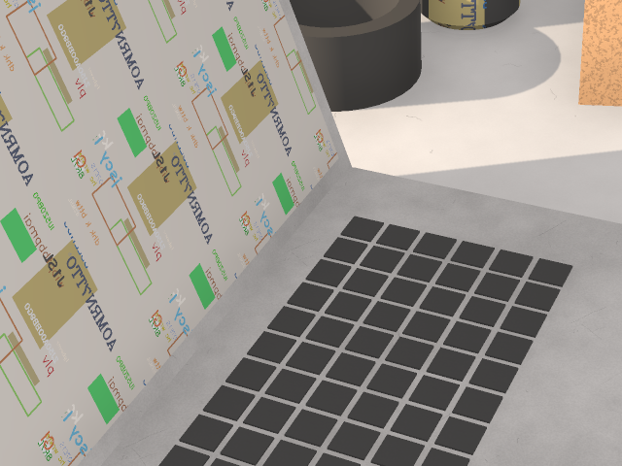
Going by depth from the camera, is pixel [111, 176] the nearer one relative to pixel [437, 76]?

yes

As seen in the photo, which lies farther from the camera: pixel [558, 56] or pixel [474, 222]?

I'd go with pixel [558, 56].

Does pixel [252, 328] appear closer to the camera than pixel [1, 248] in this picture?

no

